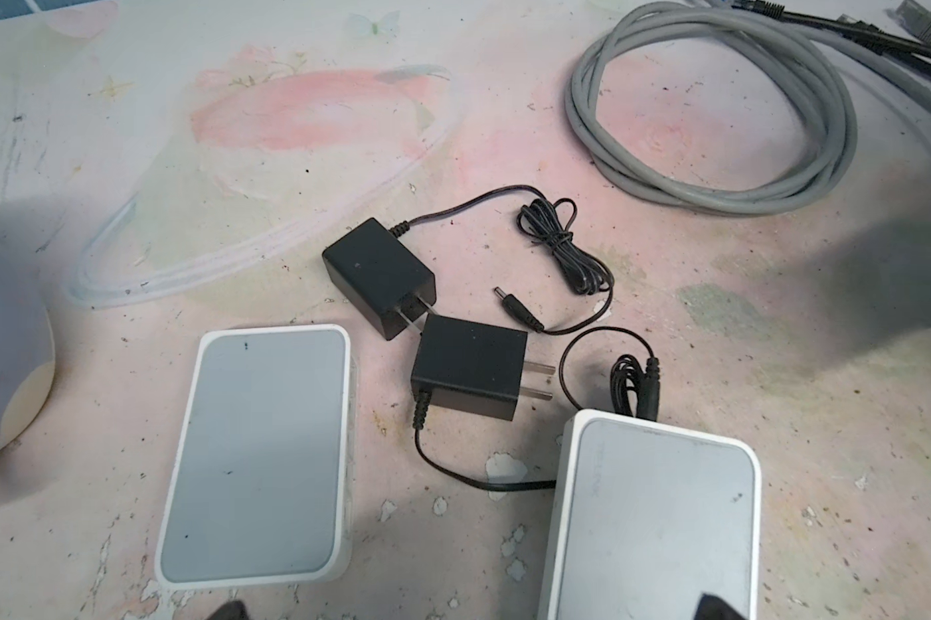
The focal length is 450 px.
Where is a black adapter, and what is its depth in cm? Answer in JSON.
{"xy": [380, 277], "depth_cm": 22.3}
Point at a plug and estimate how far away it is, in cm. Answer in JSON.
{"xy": [469, 362], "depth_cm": 20.3}
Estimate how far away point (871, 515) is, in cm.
20.0
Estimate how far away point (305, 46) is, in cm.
34.7
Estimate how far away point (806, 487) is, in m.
0.20
